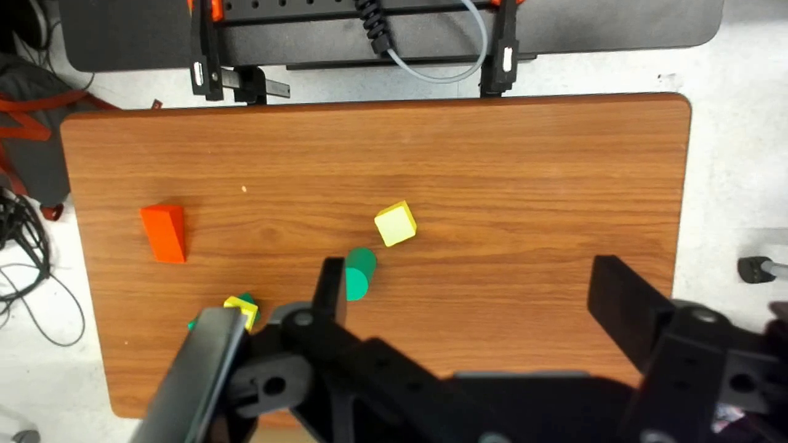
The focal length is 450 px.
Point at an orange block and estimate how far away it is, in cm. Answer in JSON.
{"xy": [162, 216], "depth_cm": 43.6}
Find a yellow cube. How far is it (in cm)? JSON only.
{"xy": [395, 222], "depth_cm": 40.5}
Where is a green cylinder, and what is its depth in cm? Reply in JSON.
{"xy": [359, 262], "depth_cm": 40.4}
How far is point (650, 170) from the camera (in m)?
0.396
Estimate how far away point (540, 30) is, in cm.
38.2
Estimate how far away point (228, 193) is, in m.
0.451
